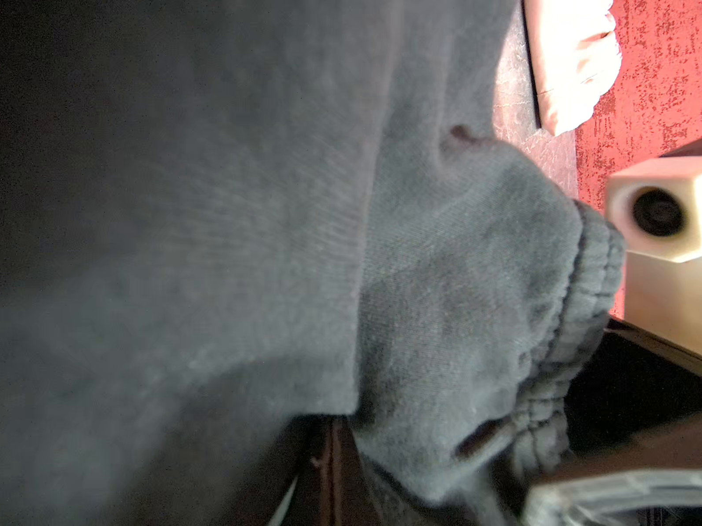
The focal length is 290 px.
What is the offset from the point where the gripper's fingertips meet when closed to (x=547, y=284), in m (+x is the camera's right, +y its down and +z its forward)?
(0.071, -0.044, 0.008)

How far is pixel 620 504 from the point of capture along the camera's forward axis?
0.10 m

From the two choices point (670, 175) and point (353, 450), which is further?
point (670, 175)

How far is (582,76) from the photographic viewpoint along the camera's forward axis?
36.8 cm

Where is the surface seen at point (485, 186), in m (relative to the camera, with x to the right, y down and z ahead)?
(0.038, -0.021, 0.088)

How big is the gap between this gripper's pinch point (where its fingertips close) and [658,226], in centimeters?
13.4

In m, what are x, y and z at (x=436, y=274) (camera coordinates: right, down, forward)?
(0.024, 0.003, 0.087)

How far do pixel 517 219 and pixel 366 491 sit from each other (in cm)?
8.3

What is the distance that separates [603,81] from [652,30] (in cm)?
20.2

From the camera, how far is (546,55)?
0.31 meters

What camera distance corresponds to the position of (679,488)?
9.2 cm

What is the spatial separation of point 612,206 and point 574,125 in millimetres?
295

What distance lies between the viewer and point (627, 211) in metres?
0.12

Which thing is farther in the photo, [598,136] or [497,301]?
[598,136]

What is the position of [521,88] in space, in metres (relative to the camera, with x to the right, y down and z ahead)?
(0.165, -0.159, 0.301)

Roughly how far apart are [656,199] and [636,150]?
0.55m

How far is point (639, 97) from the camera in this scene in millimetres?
498

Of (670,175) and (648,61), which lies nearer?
(670,175)

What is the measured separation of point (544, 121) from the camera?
33.0 centimetres

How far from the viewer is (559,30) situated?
320 millimetres

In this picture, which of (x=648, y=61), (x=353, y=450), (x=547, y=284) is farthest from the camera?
(x=648, y=61)

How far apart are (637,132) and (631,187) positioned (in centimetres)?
55.7

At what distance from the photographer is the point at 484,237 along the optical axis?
0.09 m

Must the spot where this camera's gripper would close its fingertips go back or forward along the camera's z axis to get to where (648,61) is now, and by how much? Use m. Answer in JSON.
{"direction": "forward", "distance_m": 0.390}

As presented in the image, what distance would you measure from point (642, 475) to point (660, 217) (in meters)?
0.08

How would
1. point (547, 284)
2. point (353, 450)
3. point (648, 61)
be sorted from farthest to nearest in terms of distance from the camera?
point (648, 61) → point (547, 284) → point (353, 450)
